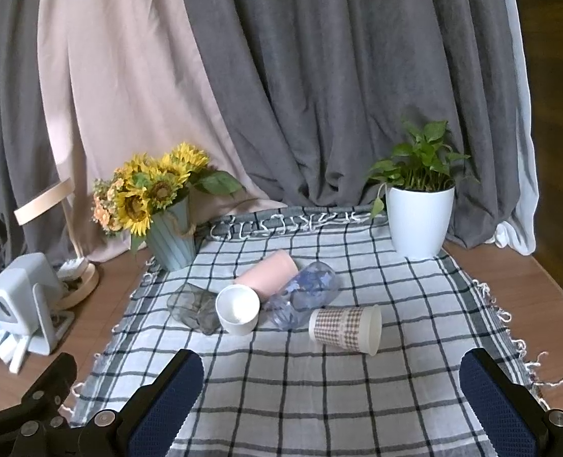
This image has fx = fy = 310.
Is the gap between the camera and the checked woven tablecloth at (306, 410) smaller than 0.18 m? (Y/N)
N

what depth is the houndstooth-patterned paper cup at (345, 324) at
0.396 m

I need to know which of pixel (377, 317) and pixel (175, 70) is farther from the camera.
pixel (175, 70)

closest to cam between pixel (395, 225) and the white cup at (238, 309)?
the white cup at (238, 309)

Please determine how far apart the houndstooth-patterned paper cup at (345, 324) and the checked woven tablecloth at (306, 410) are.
0.126 m

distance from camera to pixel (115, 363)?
0.466 m

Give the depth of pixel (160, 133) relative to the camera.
0.713 m

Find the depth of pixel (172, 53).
0.611 m

